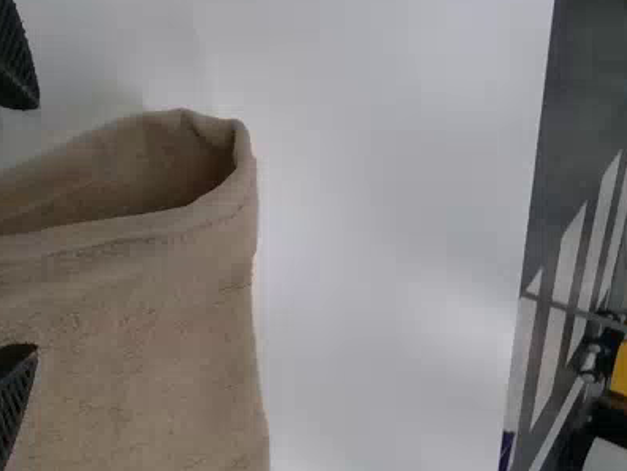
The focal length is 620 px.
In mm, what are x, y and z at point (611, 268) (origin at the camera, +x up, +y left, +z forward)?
(-338, -3049, 6591)

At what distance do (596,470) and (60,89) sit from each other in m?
9.03

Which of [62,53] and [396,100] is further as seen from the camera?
[396,100]

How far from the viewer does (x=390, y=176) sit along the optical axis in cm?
40.3

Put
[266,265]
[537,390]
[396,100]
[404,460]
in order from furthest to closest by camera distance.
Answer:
[537,390]
[404,460]
[396,100]
[266,265]

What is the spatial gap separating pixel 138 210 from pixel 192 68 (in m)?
0.06

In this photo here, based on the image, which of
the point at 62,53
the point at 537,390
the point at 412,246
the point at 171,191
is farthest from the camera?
the point at 537,390

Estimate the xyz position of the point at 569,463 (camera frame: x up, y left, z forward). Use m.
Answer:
(-2.895, -3.232, 8.147)

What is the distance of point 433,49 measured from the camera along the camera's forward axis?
399 millimetres

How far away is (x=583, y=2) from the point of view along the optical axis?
135.99 inches

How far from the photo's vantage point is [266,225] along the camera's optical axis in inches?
12.33

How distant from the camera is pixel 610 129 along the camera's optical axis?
4.86 meters

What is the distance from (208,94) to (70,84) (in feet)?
0.21

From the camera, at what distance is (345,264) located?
0.39 metres

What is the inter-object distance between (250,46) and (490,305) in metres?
0.47

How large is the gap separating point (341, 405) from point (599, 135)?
187.21 inches

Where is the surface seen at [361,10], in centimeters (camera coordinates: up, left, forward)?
(11.7, -2.5, 32.4)

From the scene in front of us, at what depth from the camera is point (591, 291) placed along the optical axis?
6.10 meters

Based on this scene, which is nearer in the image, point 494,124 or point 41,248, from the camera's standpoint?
point 41,248

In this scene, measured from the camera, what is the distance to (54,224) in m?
0.21

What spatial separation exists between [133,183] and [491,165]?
1.264 feet

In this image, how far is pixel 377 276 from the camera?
0.43 meters

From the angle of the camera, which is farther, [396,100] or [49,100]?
[396,100]
